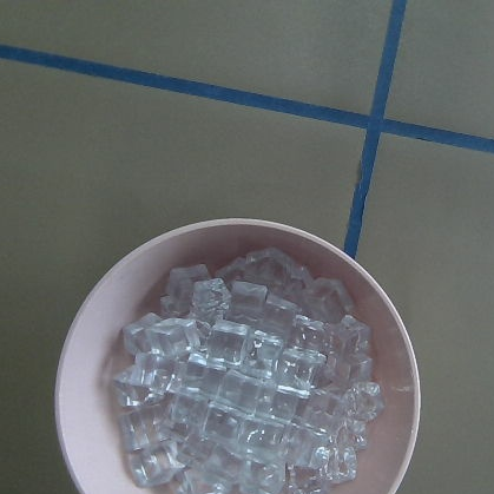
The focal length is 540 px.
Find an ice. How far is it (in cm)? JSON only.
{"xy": [153, 465], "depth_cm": 34.8}
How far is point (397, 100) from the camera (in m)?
0.402
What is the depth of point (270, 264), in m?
0.353
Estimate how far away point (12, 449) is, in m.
0.396
